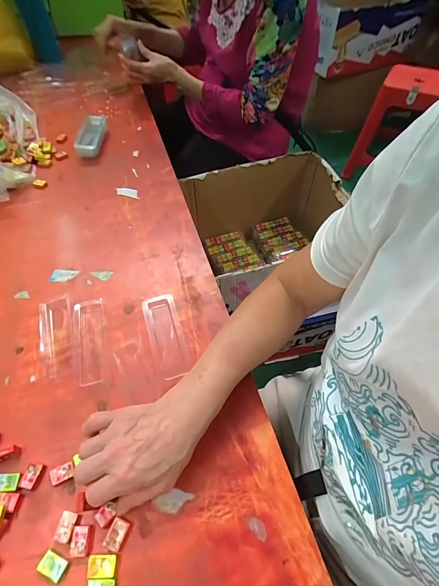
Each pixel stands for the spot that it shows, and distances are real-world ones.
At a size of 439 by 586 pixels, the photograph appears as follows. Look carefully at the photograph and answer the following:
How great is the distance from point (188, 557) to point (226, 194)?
0.85 meters

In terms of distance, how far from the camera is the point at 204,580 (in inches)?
11.57

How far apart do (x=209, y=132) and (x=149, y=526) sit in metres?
0.96

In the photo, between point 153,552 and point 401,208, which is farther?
point 153,552

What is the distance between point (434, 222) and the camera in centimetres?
21.2

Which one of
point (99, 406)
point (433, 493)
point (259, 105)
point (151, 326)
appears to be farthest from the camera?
point (259, 105)

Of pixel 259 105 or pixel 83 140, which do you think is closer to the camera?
pixel 83 140

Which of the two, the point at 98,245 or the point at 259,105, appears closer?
the point at 98,245

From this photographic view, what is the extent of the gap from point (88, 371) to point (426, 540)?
1.243ft

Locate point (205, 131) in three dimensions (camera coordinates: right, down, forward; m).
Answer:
(-0.044, -0.498, 0.968)

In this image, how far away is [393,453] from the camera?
0.803ft

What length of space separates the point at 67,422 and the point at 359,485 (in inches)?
12.79

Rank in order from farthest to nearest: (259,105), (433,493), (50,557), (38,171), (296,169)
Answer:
(296,169) → (259,105) → (38,171) → (50,557) → (433,493)

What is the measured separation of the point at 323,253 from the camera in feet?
1.07

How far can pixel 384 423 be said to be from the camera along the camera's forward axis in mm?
243

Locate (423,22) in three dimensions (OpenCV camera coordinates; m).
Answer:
(1.144, -1.512, 1.755)

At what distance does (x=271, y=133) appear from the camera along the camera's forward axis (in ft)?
3.10

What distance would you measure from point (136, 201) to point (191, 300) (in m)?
0.27

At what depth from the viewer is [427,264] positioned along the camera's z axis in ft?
0.71

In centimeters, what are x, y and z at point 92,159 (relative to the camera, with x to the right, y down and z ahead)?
(-28.5, -29.9, 70.3)

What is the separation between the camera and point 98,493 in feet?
0.95

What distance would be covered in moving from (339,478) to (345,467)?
0.035ft

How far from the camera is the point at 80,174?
685mm
